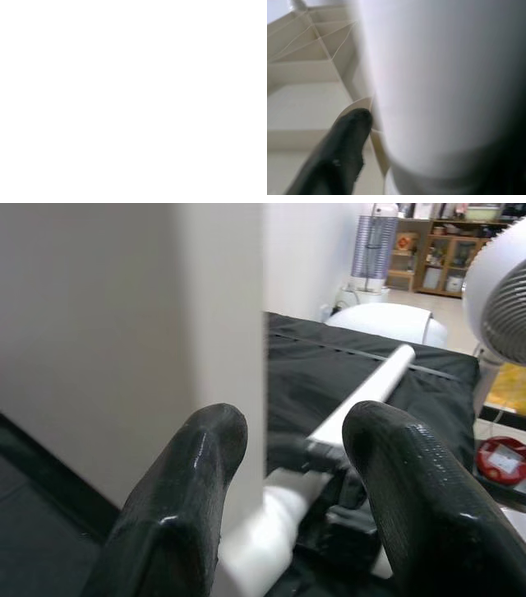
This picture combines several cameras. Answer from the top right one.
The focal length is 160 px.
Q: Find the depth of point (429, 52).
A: 4.7 centimeters.
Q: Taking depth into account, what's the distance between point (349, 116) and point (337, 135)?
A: I'd say 1.3 centimeters.
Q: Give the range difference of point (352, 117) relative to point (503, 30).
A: It's 3.1 centimeters farther away.
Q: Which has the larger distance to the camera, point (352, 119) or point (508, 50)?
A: Farther: point (352, 119)
